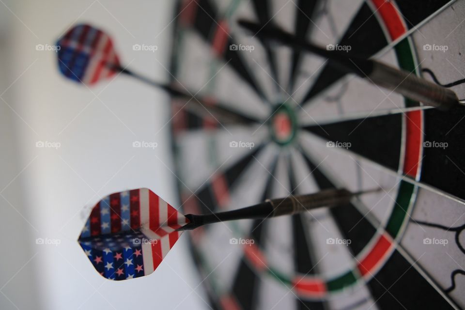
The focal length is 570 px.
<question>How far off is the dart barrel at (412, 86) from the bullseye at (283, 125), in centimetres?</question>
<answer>It comes to 13.9 centimetres.</answer>
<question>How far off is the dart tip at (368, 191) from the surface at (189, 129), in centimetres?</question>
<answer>It comes to 19.0 centimetres.</answer>
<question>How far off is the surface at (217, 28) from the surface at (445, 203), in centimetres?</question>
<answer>It comes to 22.9 centimetres.</answer>
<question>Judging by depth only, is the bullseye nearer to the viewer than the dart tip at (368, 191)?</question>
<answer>no</answer>
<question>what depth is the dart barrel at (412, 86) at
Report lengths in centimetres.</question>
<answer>It's roughly 27.8 centimetres from the lens.</answer>
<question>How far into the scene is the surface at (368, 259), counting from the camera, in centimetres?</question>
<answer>It's about 35.2 centimetres away.</answer>
